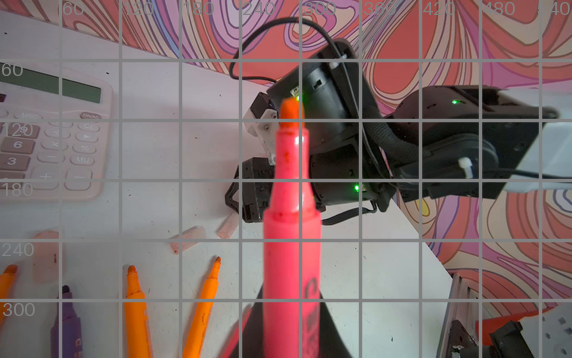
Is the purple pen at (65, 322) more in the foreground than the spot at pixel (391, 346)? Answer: yep
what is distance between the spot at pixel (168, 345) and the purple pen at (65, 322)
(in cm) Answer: 7.6 centimetres
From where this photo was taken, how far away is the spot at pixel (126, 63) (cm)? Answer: 35.0 centimetres
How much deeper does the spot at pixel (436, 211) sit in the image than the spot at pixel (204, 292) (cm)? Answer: 41.3 centimetres
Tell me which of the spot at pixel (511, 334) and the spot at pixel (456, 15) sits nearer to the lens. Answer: the spot at pixel (511, 334)
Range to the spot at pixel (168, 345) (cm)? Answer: 17.8 centimetres
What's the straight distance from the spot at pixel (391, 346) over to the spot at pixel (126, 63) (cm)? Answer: 62.0 centimetres
